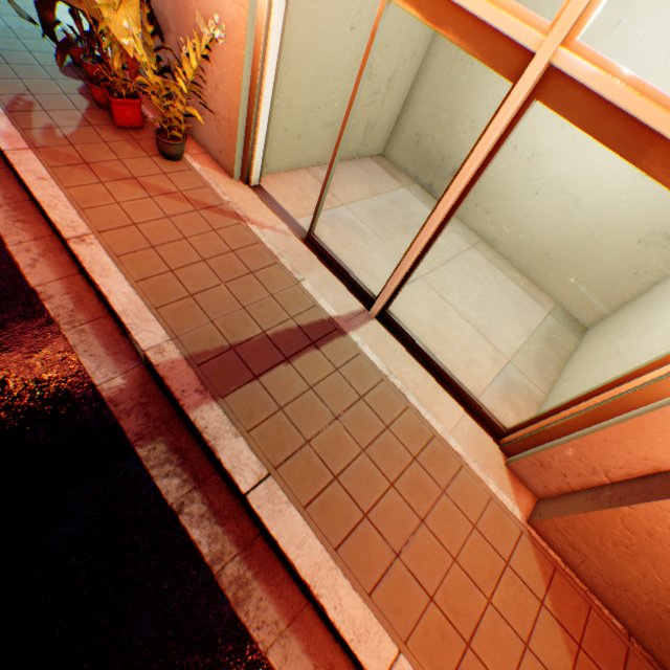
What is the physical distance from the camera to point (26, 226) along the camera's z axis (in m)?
3.20

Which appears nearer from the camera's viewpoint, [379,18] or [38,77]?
[379,18]

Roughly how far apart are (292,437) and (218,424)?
22.9 inches

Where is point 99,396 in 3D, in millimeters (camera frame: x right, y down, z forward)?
(-1821, 475, 2596)

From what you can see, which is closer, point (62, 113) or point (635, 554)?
point (635, 554)

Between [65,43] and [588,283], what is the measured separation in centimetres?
716

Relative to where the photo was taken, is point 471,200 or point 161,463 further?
point 471,200

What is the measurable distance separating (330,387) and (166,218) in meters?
2.50

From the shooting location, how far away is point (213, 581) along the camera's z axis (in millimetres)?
2195

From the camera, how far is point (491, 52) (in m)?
2.07

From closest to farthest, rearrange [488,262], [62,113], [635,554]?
[635,554], [62,113], [488,262]

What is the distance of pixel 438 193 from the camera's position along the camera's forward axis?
18.5 ft

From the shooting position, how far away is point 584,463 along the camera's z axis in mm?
2604

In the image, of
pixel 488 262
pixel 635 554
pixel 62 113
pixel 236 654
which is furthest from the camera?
pixel 488 262

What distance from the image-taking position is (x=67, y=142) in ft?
12.2

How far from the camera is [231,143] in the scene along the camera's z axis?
3.97 meters

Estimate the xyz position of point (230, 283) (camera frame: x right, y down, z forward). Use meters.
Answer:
(-1.04, -0.52, 3.35)

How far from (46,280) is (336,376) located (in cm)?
272

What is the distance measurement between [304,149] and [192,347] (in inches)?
132

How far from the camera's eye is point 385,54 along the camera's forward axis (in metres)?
4.42

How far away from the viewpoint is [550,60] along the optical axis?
1861 millimetres

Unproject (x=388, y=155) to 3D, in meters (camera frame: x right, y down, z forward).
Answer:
(0.96, -3.20, 5.98)

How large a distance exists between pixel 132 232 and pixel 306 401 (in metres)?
2.40
